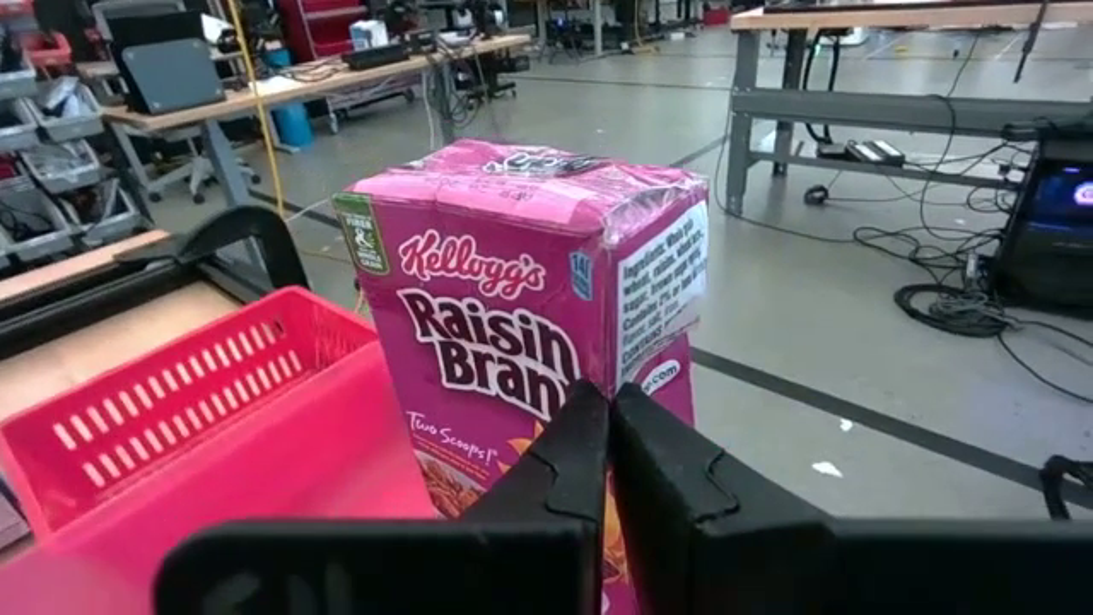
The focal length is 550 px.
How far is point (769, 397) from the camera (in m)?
1.498
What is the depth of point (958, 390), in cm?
144.4
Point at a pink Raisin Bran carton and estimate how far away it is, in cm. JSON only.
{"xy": [530, 246], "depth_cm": 10.3}
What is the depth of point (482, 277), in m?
0.112
